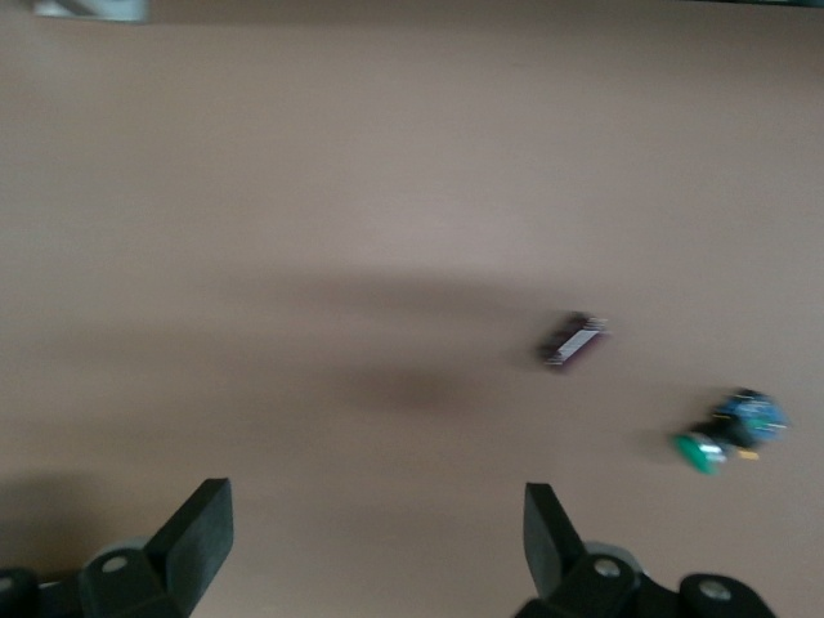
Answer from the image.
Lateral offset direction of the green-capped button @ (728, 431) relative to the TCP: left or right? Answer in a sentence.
To center on the green-capped button @ (728, 431), the arm must translate right.

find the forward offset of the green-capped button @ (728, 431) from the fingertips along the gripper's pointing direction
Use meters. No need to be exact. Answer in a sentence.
The gripper's remaining advance to be level with the green-capped button @ (728, 431) is 0.24 meters.

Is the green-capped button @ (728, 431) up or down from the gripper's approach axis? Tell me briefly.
Move the gripper down.

